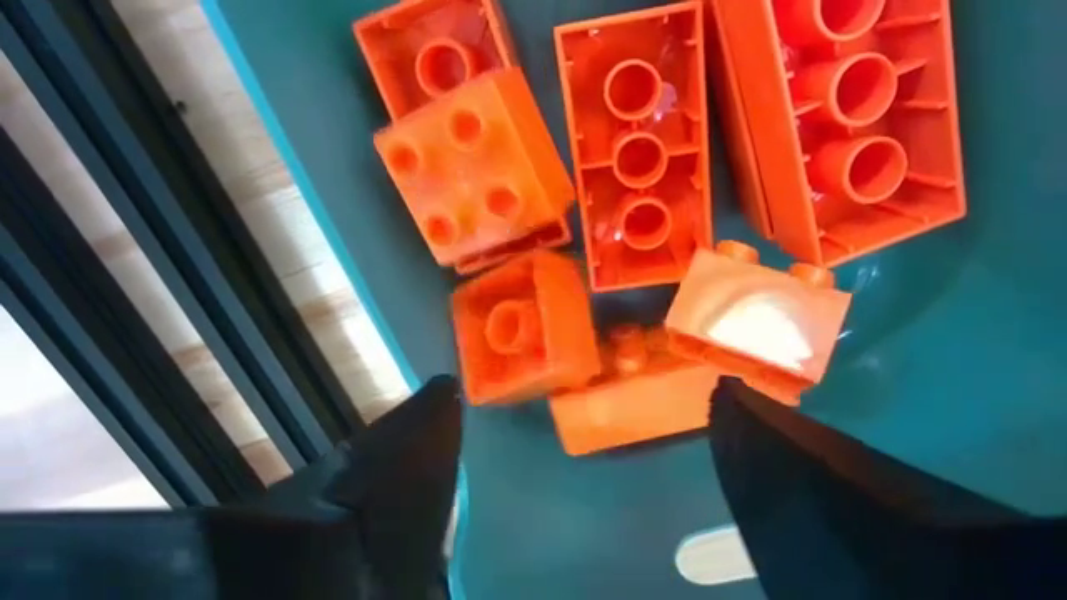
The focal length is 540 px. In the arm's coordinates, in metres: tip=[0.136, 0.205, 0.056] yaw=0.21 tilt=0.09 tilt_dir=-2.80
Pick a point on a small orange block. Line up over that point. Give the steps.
Small orange block: pixel (626, 400)
Spot straight below the gripper: (588, 347)
Offset right in the image ≈ 0.011 m
Offset up in the image ≈ -0.018 m
Image right, in the arm's axes = (cos(yaw), sin(yaw)) = (cos(0.21), sin(0.21)) = (0.978, 0.208)
Image up, in the arm's axes = (-sin(yaw), cos(yaw)) = (-0.208, 0.978)
Move = offset right × image right + offset up × image up = 0.011 × (0.978, 0.208) + (-0.018) × (-0.208, 0.978) = (0.015, -0.015) m
Target = tip + move = (0.136, 0.205) + (0.015, -0.015) = (0.151, 0.190) m
Length of the move = √(0.015² + (-0.015)²) = 0.021 m
Lined up to begin with (within 0.02 m)? 0.021 ≥ 0.02, so no
